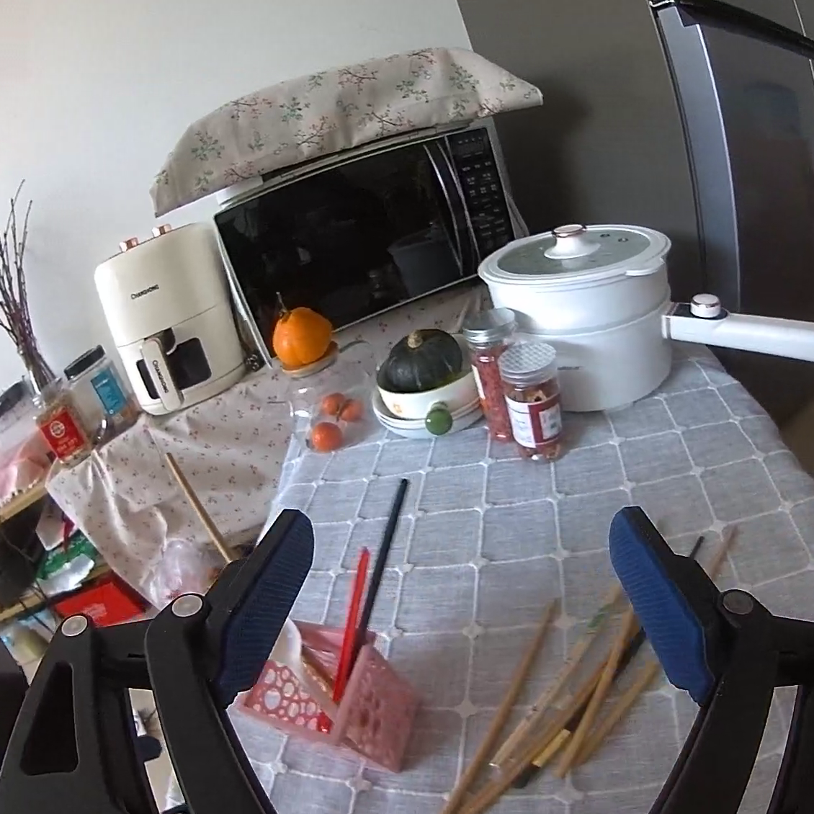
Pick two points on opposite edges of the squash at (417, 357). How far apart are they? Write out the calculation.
Real span: about 7.6 cm
Endpoints: (410, 334), (427, 390)
Apparent span = sqrt((427 - 410)^2 + (390 - 334)^2) = 59 px
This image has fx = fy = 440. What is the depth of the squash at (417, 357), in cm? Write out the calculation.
Distance = focal length * real span / apparent span = 440 * 7.6 / 59 = 56.7 cm
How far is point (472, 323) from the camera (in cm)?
46.8
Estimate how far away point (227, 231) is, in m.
0.530
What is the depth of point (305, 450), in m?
0.609
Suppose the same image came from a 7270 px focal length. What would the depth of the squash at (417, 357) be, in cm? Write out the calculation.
Distance = focal length * real span / apparent span = 7270 * 7.6 / 59 = 936.5 cm
